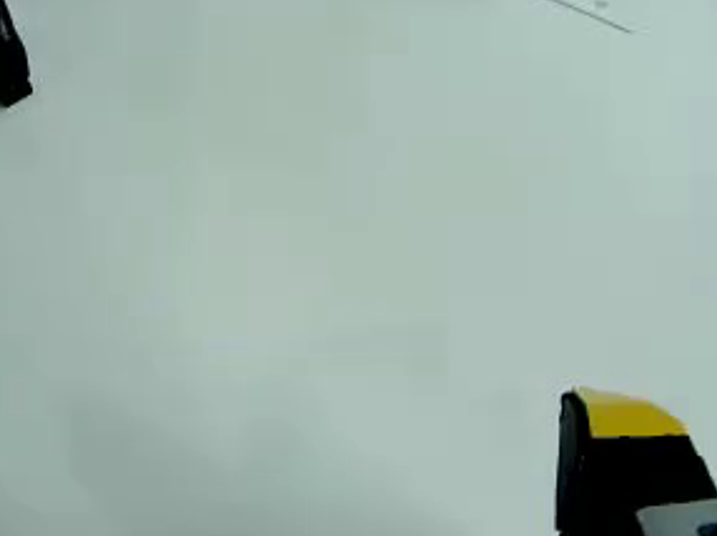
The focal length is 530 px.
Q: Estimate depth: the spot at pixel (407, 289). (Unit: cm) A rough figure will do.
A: 25 cm
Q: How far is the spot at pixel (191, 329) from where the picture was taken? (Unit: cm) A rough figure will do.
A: 22 cm
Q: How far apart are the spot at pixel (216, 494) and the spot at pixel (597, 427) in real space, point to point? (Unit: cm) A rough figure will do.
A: 14 cm
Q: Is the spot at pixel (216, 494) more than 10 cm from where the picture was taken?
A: Yes
